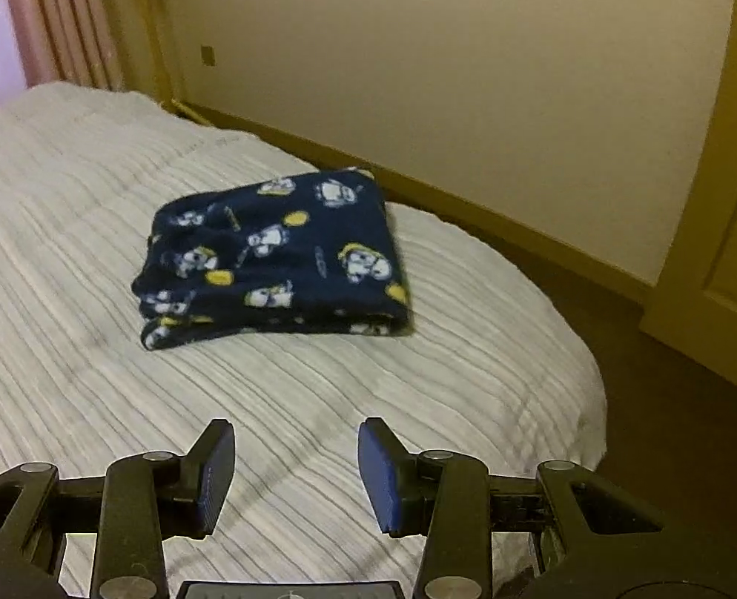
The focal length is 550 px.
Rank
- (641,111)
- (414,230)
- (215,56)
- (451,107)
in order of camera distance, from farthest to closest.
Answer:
(215,56) → (451,107) → (641,111) → (414,230)

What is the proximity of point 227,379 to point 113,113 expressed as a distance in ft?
2.66

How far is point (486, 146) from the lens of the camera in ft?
4.80

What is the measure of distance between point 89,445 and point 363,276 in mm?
349

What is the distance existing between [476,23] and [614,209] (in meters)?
0.57

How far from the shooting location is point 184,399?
55.1 cm

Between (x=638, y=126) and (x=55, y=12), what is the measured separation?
6.300ft

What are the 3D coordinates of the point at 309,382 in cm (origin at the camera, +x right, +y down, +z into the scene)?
(-6.0, 8.6, 56.3)

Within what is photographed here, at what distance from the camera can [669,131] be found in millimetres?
1087

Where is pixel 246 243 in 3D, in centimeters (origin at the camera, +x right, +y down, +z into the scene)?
(-14.6, -6.8, 65.5)

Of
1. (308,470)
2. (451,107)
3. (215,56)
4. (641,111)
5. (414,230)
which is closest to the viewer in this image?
(308,470)

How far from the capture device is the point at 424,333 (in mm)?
616

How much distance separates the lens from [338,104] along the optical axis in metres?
1.71

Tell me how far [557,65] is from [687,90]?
32.0cm

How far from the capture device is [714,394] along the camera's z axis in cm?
117.9

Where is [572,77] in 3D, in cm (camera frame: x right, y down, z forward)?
(49.5, -51.4, 117.2)

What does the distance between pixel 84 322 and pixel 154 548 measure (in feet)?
2.18

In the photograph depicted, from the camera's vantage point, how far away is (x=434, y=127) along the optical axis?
1532mm

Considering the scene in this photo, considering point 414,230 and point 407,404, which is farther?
point 414,230

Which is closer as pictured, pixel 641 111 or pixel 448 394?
pixel 448 394

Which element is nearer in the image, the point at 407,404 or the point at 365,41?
the point at 407,404

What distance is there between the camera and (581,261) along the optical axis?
4.786 ft

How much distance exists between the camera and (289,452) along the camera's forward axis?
49.9 cm
